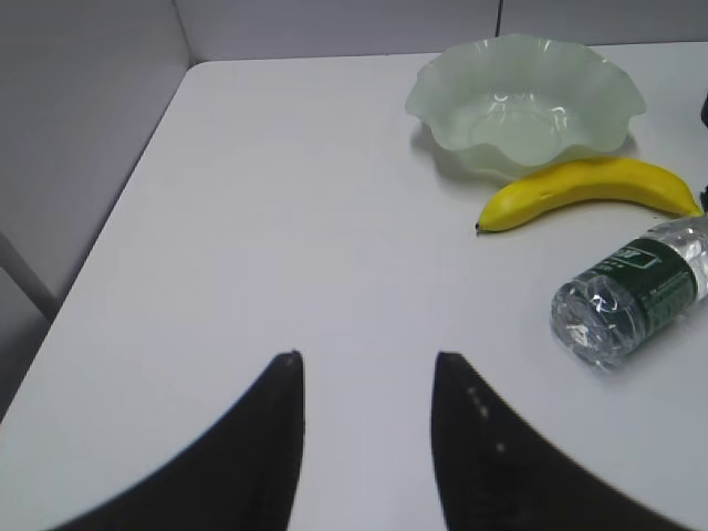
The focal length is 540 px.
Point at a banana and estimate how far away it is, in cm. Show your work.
Pixel: (586, 189)
Opposite edges: (489, 200), (685, 183)
Size in pixels = √((685 - 489)² + (200 - 183)²) = 197 px
Real size ≈ 16.1 cm
Distance = focal length × real size / size in pixels = 540 × 16.1 / 197 = 44.1 cm
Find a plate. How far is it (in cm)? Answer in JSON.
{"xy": [524, 103], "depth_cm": 59.3}
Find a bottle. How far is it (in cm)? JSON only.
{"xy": [637, 308], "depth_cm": 34.5}
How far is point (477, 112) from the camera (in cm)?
58.4
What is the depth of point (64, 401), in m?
0.396
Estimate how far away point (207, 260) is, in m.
0.479
